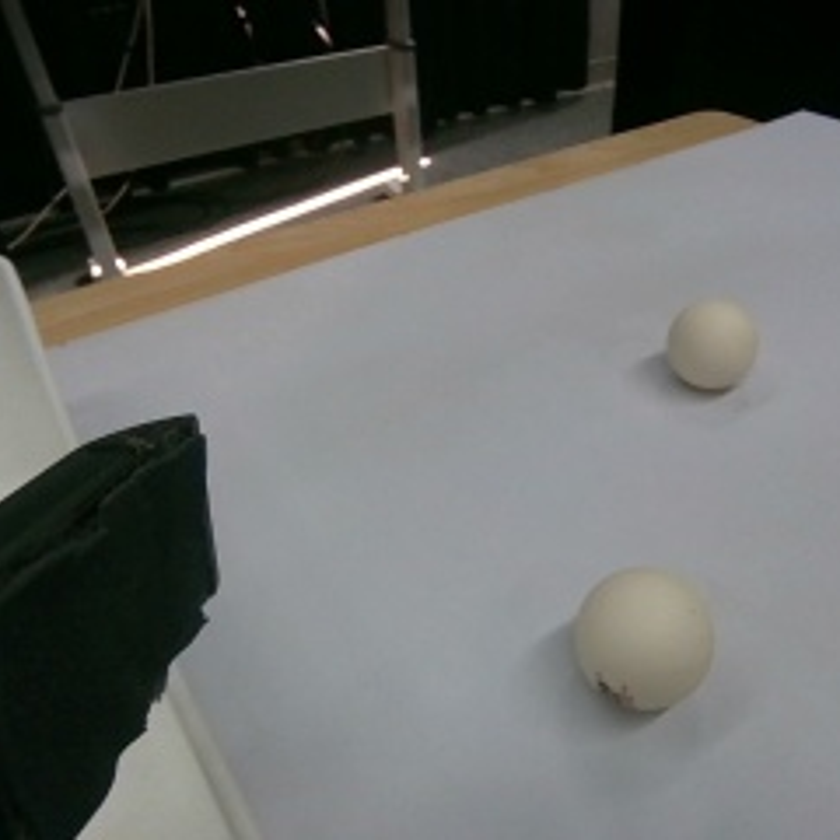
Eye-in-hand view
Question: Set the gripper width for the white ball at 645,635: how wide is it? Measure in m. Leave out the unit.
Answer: 0.038

